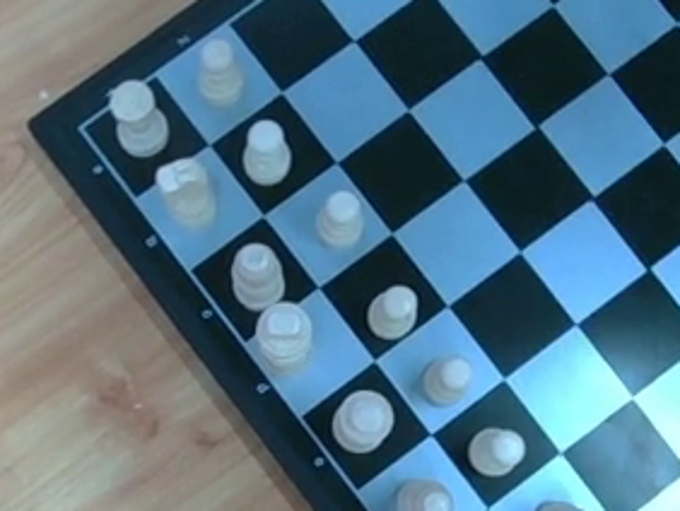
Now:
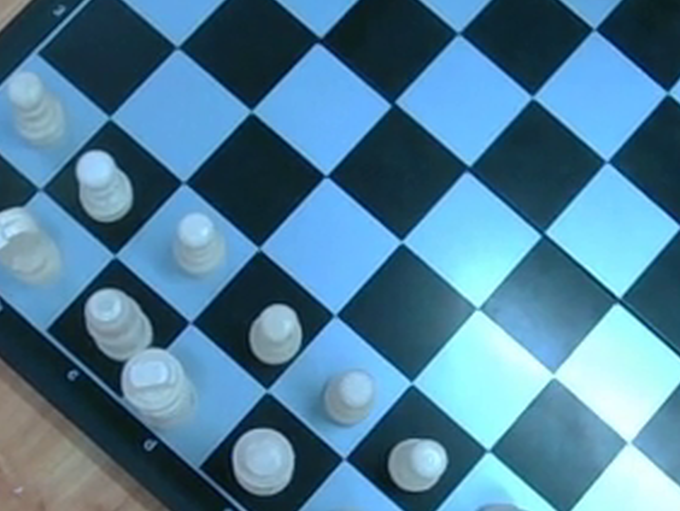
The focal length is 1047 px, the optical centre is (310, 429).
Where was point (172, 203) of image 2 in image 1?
[322, 179]
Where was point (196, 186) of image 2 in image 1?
[347, 168]
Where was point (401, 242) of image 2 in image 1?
[519, 252]
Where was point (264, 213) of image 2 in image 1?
[402, 203]
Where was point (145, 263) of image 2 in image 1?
[289, 228]
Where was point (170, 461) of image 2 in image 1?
[277, 406]
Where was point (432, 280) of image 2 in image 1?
[540, 291]
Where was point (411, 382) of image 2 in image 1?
[504, 377]
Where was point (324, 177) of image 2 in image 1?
[462, 181]
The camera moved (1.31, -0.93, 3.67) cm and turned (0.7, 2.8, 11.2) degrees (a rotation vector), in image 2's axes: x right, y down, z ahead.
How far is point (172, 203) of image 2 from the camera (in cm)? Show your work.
Match in image 1: (322, 179)
Lens distortion: small
Corrected for the turn = (322, 179) rotated by (-0.7, -2.8, -11.2) degrees = (224, 199)
Shift in x = 224 − 172 = 52 px
Pixels from centre = 224 − 310 = -86 px
Depth = (focal length × move right − pixels from centre × move ahead) ÷ shift = (1047 × 1.31 − (-86) × 3.67) ÷ 52 = (1371.57 − (-315.62)) ÷ 52 = 1687.19 ÷ 52 = 32.4 cm
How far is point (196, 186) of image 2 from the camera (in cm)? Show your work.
Match in image 1: (347, 168)
Lens distortion: small
Corrected for the turn = (347, 168) rotated by (-0.7, -2.8, -11.2) degrees = (246, 184)
Shift in x = 246 − 196 = 50 px
Pixels from centre = 246 − 310 = -64 px
Depth = (focal length × move right − pixels from centre × move ahead) ÷ shift = (1047 × 1.31 − (-64) × 3.67) ÷ 50 = (1371.57 − (-234.88)) ÷ 50 = 1606.45 ÷ 50 = 32.1 cm
